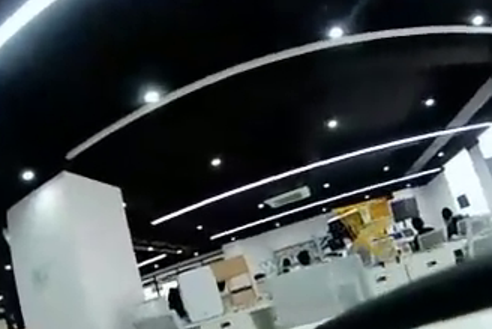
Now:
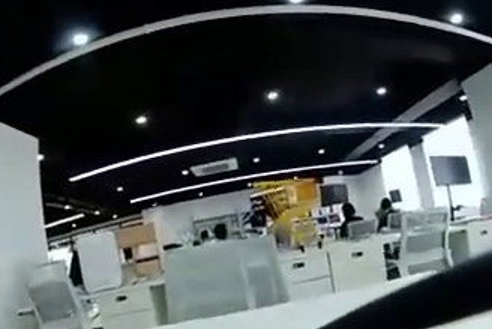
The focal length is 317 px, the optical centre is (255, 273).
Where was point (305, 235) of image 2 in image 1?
[383, 251]
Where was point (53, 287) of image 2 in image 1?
[158, 320]
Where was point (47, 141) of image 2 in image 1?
[129, 190]
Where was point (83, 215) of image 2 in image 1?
[165, 255]
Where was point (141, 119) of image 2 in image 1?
[216, 161]
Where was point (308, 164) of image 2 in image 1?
[375, 182]
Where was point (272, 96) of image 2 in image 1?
[332, 125]
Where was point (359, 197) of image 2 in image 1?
[429, 208]
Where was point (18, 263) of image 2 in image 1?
[117, 301]
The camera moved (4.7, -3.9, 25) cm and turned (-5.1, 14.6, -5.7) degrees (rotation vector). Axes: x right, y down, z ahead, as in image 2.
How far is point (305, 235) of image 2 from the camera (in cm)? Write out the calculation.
In image 1: (383, 251)
Lens distortion: too large to triangulate
Estimated depth ≈ 230.7 cm
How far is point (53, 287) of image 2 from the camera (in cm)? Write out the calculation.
In image 1: (158, 320)
Lens distortion: too large to triangulate
Estimated depth ≈ 190.8 cm
